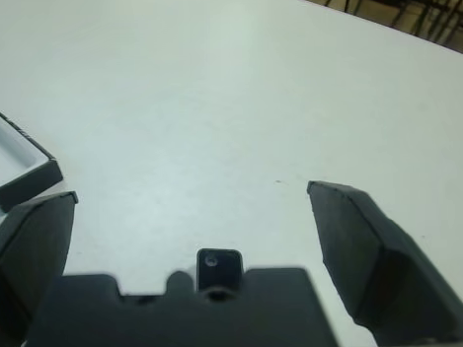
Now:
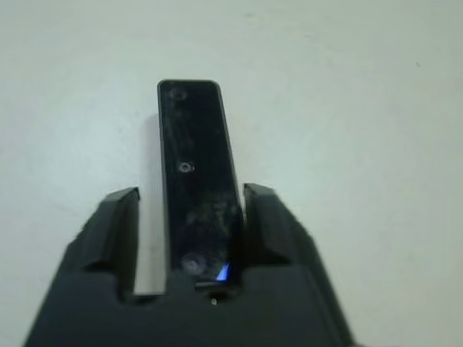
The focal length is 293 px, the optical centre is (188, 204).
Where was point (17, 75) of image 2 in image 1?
[108, 223]
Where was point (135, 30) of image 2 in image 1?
[194, 191]
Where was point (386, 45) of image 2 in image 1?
[400, 218]
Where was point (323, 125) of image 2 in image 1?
[329, 293]
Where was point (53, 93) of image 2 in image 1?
[130, 240]
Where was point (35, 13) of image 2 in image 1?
[127, 172]
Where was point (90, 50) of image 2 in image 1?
[159, 207]
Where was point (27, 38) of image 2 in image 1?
[119, 193]
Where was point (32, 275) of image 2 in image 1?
out of view
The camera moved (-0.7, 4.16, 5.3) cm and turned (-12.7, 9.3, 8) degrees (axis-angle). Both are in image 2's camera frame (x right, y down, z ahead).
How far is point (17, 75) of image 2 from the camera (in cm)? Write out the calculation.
Same point in image 1: (108, 223)
Lens distortion: small
With the camera's turn undone = (108, 223) rotated by (12.7, -9.3, -8) degrees = (52, 172)
Disparity in y = 172 - 75 = 97 px
Pixels from centre = 172 - 204 = -32 px
Depth = (focal length * move down - pixels from centre * move ahead) / disparity = (293 * 4.16 - (-32) * 5.3) / 97 = (1218.88 - (-169.6)) / 97 = 1388.48 / 97 = 14.3 cm
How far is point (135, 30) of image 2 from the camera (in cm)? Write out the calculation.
Same point in image 1: (194, 191)
Lens distortion: small
With the camera's turn undone = (194, 191) rotated by (12.7, -9.3, -8) degrees = (139, 126)
Disparity in y = 126 - 30 = 96 px
Pixels from centre = 126 - 204 = -78 px
Depth = (focal length * move down - pixels from centre * move ahead) / disparity = (293 * 4.16 - (-78) * 5.3) / 96 = (1218.88 - (-413.4)) / 96 = 1632.28 / 96 = 17.0 cm
